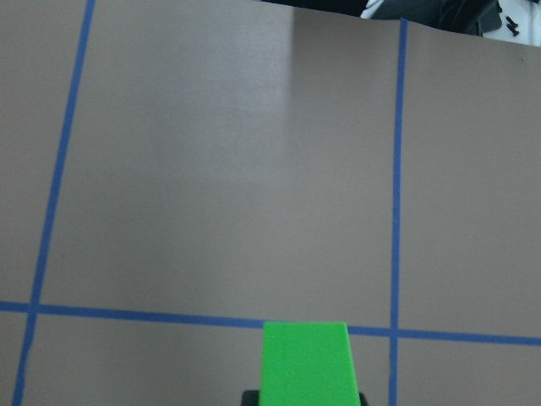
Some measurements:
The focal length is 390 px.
Q: Could you check which is nearer to the camera, point x=70, y=217 or point x=521, y=194?
A: point x=70, y=217
Q: Compute the norm of the vector from point x=230, y=284 to point x=70, y=217. Give it in meters. Just the number.
A: 0.195
Q: camera to point x=167, y=270 distance pls
Give it in meters. Just the number.
A: 0.443
Q: What distance separates point x=398, y=26 from the camera, in meters? Just the number.
A: 0.536
Q: How far is point x=500, y=339 from where the picture was taken, in meters? Just the number.
A: 0.478
Q: So is point x=405, y=250 further from the camera than 1 m, would you say?
A: No.
Q: Estimate the camera's range to point x=230, y=284. Give it in meters. Just the number.
A: 0.448
